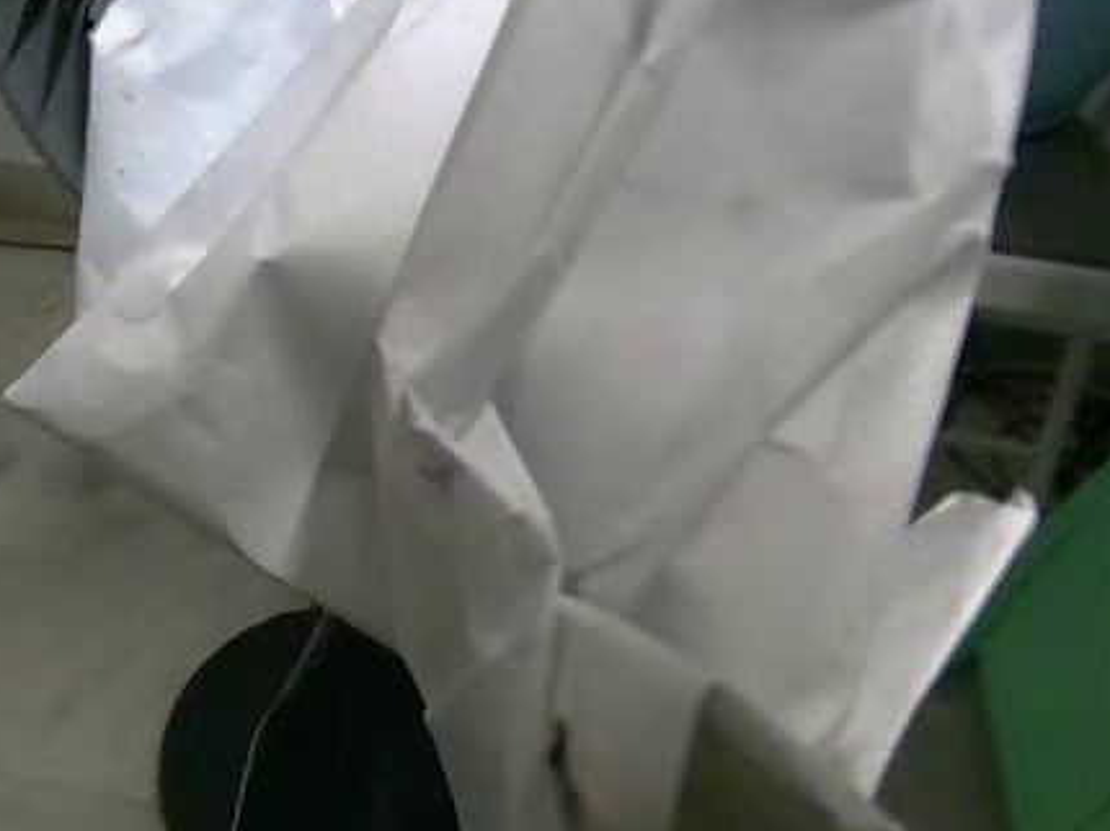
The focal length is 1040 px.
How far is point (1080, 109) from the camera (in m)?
0.868
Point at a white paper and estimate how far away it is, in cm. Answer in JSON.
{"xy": [656, 210], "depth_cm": 5.8}
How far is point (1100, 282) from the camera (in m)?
0.742
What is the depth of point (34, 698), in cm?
87.4
